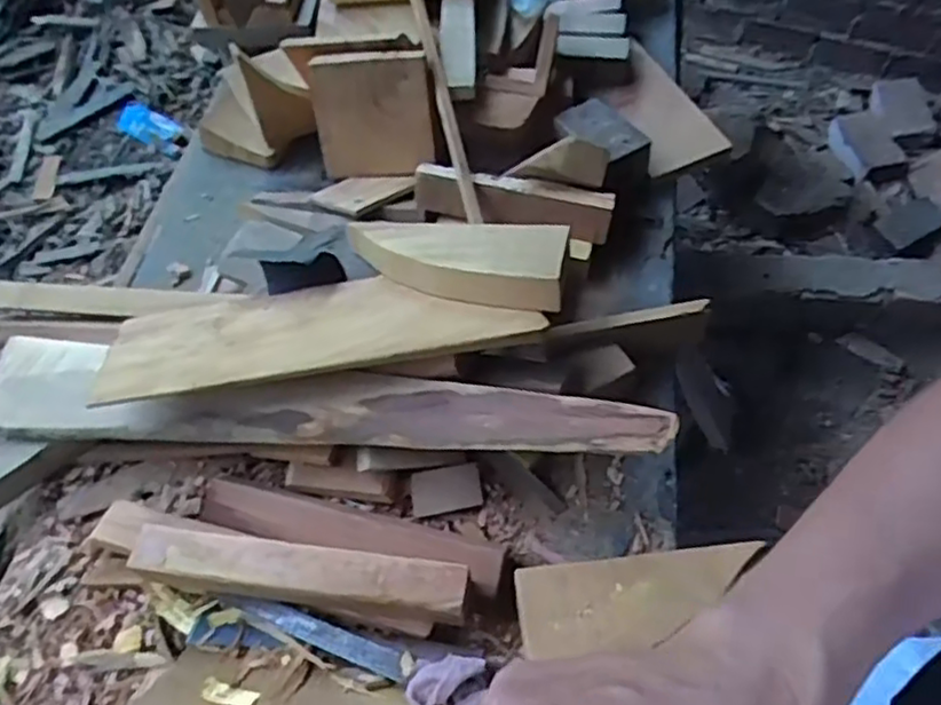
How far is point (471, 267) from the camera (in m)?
0.726
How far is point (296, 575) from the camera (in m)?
0.626
